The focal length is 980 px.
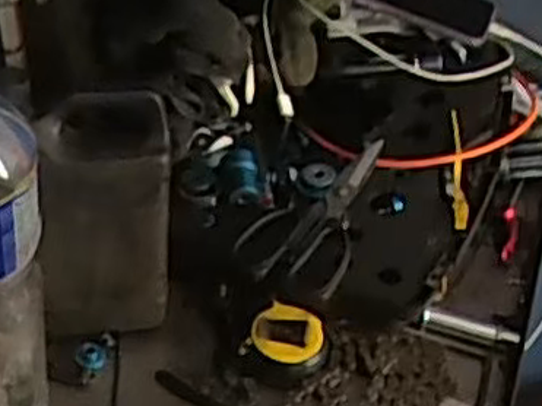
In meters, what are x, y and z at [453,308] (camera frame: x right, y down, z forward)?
(0.141, 0.082, 0.767)

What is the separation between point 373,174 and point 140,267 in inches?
8.27

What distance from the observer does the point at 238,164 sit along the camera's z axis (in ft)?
2.55

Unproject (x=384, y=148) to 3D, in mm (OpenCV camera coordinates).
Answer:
(92, -44, 809)

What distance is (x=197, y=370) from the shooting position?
2.352 ft

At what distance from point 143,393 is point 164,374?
2.3 centimetres

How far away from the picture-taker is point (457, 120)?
83.3 centimetres

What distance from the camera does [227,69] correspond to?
30.10 inches

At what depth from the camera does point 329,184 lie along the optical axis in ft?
2.54

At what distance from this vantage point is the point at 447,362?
736 millimetres

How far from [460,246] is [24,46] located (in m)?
0.35

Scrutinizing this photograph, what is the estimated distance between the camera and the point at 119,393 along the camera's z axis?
2.276 feet

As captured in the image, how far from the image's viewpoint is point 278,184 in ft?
2.61

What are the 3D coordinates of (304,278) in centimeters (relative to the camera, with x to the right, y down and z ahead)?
(2.4, 5.5, 71.0)

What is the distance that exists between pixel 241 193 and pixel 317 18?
183 mm

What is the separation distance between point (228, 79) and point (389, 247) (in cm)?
18.0

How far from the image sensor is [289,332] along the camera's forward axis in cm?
72.4

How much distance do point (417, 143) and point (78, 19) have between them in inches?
11.60
